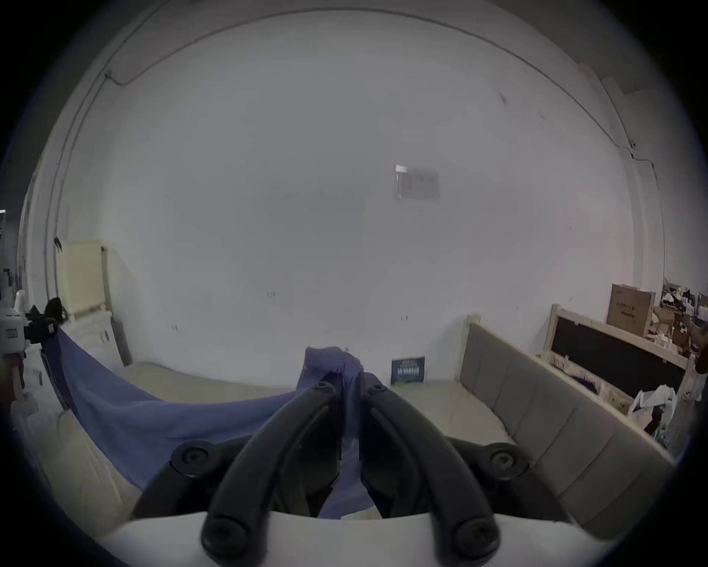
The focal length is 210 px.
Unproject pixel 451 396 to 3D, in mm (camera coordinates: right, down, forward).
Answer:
(439, 508, 798)

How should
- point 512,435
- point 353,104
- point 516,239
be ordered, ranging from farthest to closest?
1. point 516,239
2. point 353,104
3. point 512,435

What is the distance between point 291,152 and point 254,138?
0.23 metres

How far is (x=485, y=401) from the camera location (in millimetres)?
669

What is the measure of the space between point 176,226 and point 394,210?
1.12 m

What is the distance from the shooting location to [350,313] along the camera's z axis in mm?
926

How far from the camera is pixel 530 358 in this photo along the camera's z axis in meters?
0.51

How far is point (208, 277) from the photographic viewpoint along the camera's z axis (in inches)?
34.22

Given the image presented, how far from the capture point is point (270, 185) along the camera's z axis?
2.705ft

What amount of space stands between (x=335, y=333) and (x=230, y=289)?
0.54 meters

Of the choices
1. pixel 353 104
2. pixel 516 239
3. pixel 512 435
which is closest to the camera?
pixel 512 435

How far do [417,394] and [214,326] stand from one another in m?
1.05

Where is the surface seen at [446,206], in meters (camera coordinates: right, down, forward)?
(0.429, -0.357, 0.872)

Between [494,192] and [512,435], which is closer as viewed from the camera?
[512,435]

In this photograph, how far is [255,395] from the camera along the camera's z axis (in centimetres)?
82.3

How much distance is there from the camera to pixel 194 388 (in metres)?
0.78

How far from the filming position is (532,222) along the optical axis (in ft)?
2.93

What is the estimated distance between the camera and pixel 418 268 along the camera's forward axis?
909mm

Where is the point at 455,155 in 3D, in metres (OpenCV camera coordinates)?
(0.503, -0.634, 0.833)

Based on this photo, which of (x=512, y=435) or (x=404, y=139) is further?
(x=404, y=139)

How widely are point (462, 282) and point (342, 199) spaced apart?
0.68 metres

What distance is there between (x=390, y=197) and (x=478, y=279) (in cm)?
58.0
